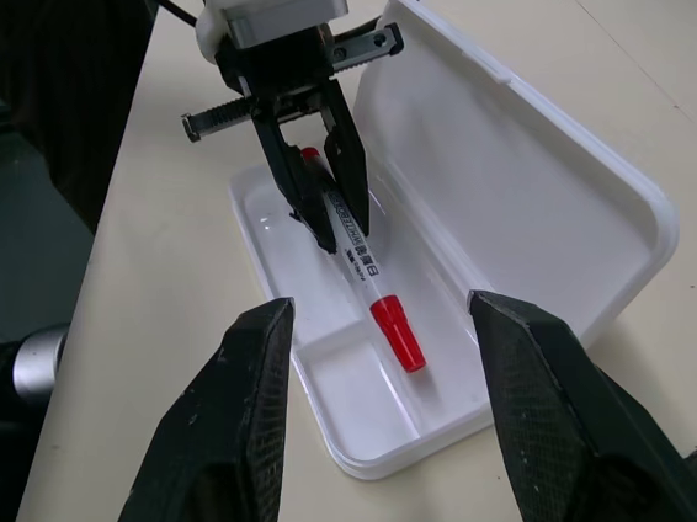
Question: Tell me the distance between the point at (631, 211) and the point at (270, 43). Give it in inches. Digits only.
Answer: 6

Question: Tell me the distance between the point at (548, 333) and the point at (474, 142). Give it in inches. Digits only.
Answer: 6

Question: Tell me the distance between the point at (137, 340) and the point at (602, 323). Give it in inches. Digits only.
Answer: 8

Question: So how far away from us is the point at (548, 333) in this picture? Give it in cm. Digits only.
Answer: 8

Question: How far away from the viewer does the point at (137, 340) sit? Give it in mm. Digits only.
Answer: 248

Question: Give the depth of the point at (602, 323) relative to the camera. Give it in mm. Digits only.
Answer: 171

